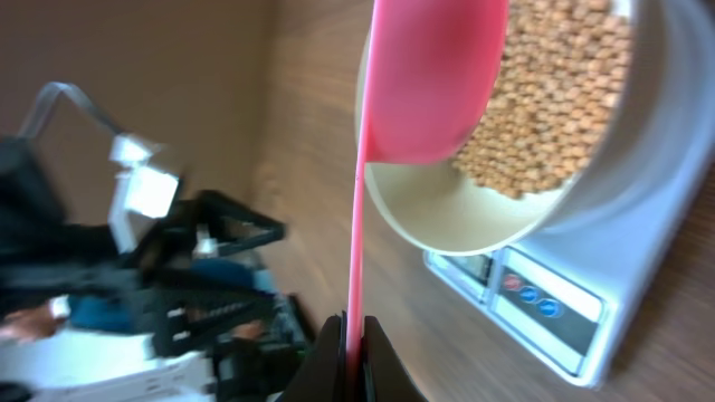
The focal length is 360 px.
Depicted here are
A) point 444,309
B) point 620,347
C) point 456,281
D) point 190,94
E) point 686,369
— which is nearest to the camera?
point 686,369

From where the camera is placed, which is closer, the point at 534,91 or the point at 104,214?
the point at 534,91

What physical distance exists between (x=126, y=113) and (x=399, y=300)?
0.748 metres

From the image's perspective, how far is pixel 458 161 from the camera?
0.233 metres

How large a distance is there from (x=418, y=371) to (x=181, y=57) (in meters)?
0.791

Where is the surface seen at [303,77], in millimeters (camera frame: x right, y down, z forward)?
(-88, -216, 635)

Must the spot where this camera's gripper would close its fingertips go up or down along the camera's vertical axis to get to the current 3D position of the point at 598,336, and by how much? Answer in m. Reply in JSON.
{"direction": "down", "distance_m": 0.038}

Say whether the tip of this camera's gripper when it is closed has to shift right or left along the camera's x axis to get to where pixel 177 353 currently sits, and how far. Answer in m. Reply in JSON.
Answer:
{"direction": "left", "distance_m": 0.119}

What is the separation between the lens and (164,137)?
0.842m

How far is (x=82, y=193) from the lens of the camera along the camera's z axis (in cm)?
83.9

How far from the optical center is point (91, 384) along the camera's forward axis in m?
0.431

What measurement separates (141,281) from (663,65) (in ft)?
0.971

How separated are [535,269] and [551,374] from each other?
0.074 meters

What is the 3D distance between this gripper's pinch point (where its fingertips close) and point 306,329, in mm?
546

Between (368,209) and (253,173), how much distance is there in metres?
0.601

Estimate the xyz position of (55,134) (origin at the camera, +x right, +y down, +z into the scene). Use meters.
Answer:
(-0.647, -0.143, 0.776)

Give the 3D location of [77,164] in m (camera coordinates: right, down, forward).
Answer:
(-0.626, -0.082, 0.813)

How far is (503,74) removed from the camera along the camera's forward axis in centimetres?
19.7

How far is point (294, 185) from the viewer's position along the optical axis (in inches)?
26.75

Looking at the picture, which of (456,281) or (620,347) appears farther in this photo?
(456,281)

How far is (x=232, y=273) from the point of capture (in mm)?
310

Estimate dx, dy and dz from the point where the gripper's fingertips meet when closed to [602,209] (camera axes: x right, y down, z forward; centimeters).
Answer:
(12.0, -3.1, 7.8)

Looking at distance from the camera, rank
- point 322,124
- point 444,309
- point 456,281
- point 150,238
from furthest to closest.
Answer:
point 322,124
point 444,309
point 456,281
point 150,238

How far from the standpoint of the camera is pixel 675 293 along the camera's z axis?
17.7 centimetres

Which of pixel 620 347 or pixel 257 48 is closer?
pixel 620 347

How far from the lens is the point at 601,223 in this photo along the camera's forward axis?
18.4cm

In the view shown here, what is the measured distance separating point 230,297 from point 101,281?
102mm
